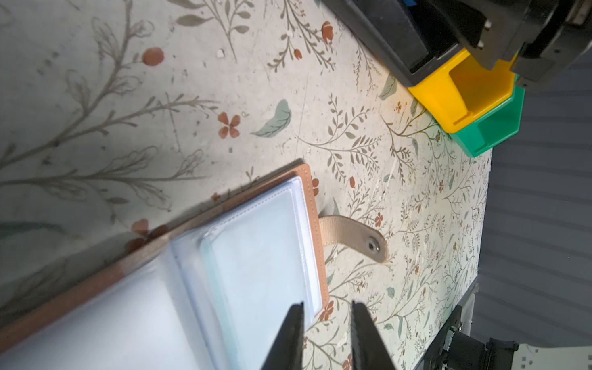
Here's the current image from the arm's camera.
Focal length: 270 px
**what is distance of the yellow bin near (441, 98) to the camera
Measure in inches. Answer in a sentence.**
The picture puts the yellow bin near (441, 98) at a depth of 8.9 in.

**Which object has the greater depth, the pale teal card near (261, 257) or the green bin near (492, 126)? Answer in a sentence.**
Comparing the green bin near (492, 126) and the pale teal card near (261, 257), the more distant object is the green bin.

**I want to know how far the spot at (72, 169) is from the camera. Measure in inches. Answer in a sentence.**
From where the picture was taken, the spot at (72, 169) is about 3.8 in away.

